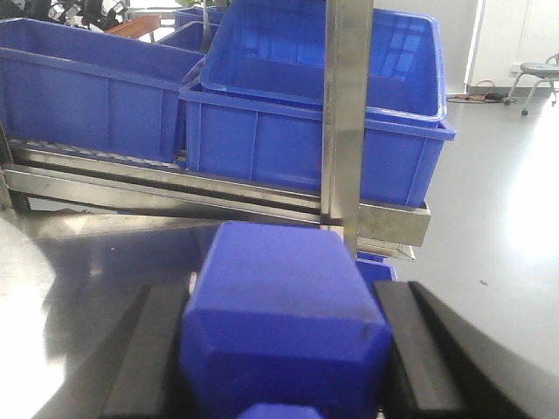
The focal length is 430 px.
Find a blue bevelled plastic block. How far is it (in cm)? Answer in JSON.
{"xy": [284, 326], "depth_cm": 8.1}
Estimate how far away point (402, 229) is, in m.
0.76
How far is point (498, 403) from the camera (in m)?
0.07
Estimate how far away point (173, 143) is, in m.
0.85
